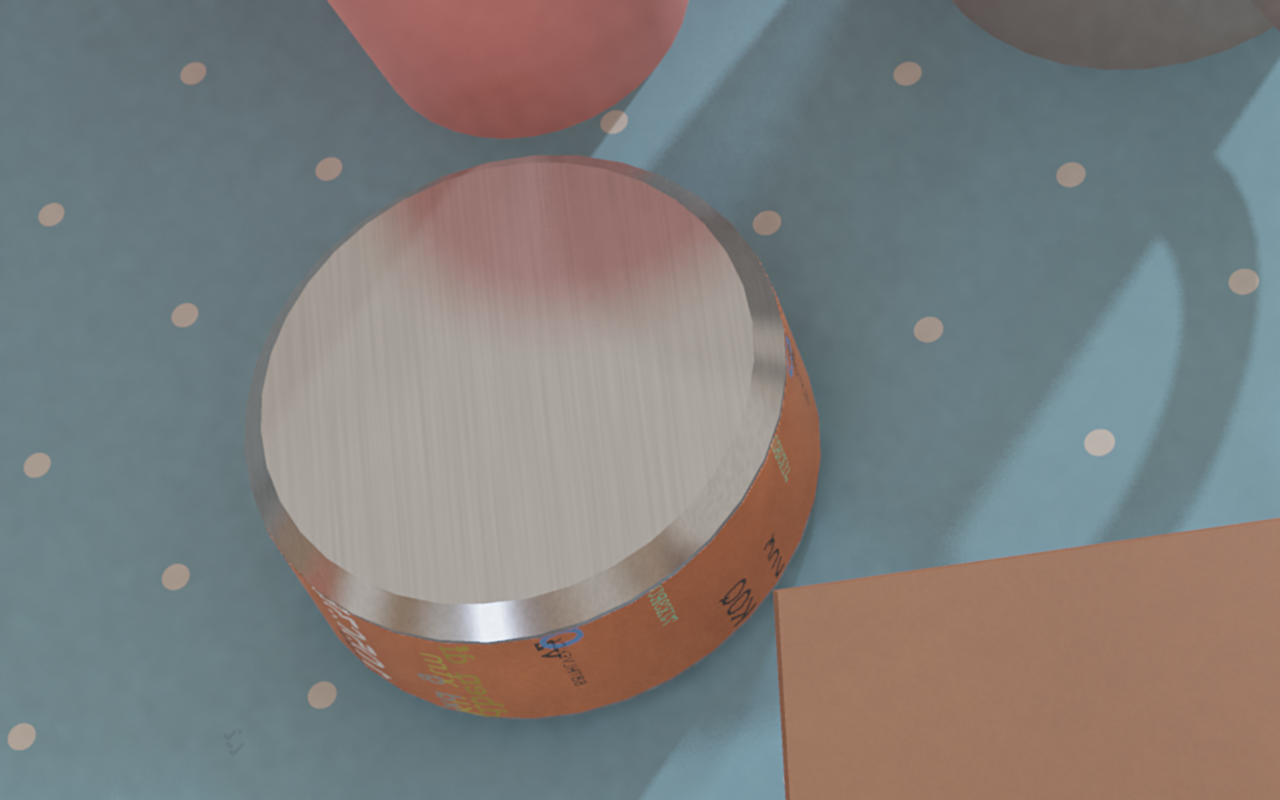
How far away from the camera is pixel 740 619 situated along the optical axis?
23.15 inches

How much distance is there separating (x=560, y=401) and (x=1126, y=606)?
99mm

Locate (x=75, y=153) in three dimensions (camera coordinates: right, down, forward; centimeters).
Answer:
(-9.8, -4.3, 67.2)

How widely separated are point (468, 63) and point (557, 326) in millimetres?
61

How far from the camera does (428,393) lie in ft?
1.927

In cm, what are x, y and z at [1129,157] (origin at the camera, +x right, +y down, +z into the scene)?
(7.8, -3.9, 62.1)

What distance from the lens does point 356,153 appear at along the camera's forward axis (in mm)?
658

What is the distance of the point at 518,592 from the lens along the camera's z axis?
0.566 m

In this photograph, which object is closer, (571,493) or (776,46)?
(571,493)

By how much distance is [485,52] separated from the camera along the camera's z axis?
625mm

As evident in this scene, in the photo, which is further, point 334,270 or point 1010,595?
point 334,270

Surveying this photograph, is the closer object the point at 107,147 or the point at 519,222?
the point at 519,222

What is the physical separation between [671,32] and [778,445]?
0.335ft

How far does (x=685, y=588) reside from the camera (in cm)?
57.1

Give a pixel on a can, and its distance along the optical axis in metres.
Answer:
[535, 437], 0.579 metres

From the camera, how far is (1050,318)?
60.9 cm

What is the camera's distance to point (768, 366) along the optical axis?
57.8 centimetres

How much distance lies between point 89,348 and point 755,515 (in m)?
0.135
